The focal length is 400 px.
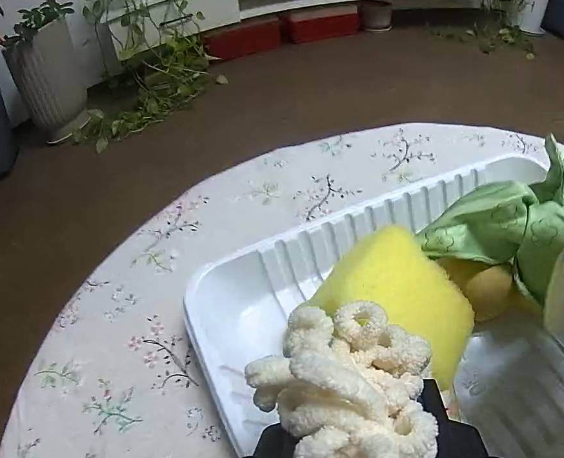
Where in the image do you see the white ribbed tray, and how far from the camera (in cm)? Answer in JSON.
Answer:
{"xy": [267, 272], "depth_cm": 23.9}

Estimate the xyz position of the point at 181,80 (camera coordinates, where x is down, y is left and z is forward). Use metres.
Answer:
(-0.579, 0.406, 1.448)

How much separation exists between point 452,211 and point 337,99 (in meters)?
1.249

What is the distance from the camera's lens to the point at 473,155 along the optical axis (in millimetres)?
318

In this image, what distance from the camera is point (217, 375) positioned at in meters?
0.179

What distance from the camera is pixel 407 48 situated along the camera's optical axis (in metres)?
1.658

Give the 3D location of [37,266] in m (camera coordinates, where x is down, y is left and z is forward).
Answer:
(0.075, 0.732, 1.019)

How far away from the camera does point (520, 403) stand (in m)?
0.169

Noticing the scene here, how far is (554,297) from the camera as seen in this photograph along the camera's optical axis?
118 mm

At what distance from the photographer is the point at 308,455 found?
0.076 metres

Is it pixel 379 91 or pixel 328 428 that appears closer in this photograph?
pixel 328 428

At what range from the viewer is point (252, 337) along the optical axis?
0.737 ft

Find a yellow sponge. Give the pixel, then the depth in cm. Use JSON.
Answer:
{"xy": [395, 291], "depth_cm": 15.2}

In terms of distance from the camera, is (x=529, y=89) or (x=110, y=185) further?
(x=529, y=89)

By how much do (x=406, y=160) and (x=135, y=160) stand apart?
112.7 centimetres

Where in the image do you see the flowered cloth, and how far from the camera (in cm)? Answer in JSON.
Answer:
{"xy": [111, 331], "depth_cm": 24.2}

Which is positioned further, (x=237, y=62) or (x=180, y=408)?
(x=237, y=62)

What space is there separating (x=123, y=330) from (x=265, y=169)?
6.70 inches

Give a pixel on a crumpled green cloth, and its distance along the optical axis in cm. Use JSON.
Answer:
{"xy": [505, 227], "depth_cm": 17.5}

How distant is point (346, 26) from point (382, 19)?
19.6 cm

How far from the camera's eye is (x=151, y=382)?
0.697 feet
